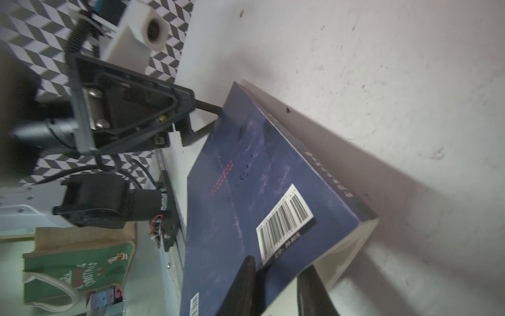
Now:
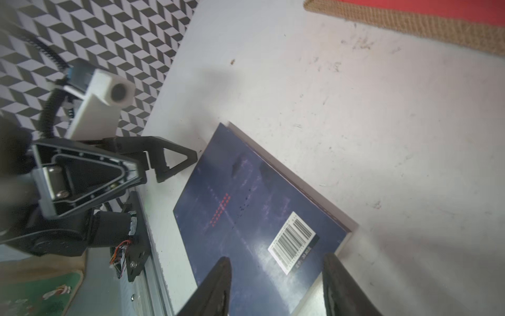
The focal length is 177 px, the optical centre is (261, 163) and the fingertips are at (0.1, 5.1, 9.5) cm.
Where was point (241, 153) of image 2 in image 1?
[248, 114]
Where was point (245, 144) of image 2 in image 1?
[254, 103]
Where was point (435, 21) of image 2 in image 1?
out of view
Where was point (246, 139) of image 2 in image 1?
[260, 96]
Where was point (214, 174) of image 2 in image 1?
[223, 139]
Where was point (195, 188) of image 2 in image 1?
[206, 154]
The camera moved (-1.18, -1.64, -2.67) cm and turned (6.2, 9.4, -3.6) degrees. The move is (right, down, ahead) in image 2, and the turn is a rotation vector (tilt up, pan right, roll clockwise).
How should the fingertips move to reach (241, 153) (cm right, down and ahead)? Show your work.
In image 1: (248, 114)
Lens distortion: small, but non-square pixels can throw off triangulation
Depth by eye: about 20.7 cm
Right of the camera = (x - centre x) * depth / focal length = (241 - 261) * 20.7 / 177 = -2.3 cm
Down from the camera = (y - centre y) * depth / focal length = (153 - 163) * 20.7 / 177 = -1.2 cm
From the fingertips = (right, down, depth) - fingertips = (-2.3, -1.2, 20.7) - (0.1, 5.1, 9.5) = (-2.4, -6.3, 11.2) cm
Would closing now pinch that exact spot? no
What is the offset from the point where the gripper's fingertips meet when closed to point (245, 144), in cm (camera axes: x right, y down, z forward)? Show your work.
In image 1: (254, 103)
Lens distortion: small, but non-square pixels can throw off triangulation
Depth by eye: about 20.7 cm
Right of the camera: about -1.9 cm
Down from the camera: about -2.0 cm
From the fingertips = (right, down, depth) - fingertips = (-1.9, -2.0, 20.7) - (0.1, 5.1, 9.5) = (-2.0, -7.1, 11.2) cm
Would closing now pinch that exact spot? no
